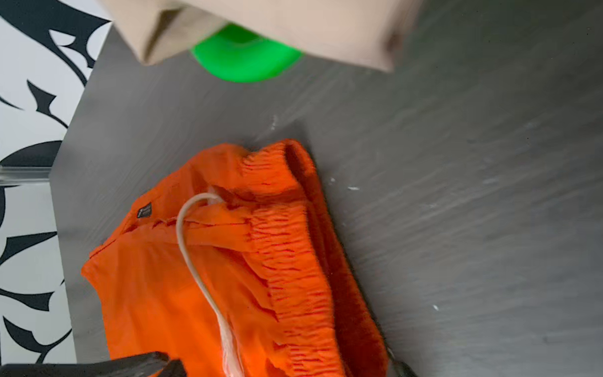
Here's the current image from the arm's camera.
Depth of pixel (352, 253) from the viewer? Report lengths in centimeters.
About 22.6 cm.
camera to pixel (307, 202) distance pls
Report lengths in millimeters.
Approximately 215 mm.
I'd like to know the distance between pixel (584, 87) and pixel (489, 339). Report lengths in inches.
About 4.6 in apart.
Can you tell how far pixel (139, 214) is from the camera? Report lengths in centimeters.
Roughly 41.8 cm.
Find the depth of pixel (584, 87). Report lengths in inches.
Depth: 5.7 in.
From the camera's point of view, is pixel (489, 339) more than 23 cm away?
Nope
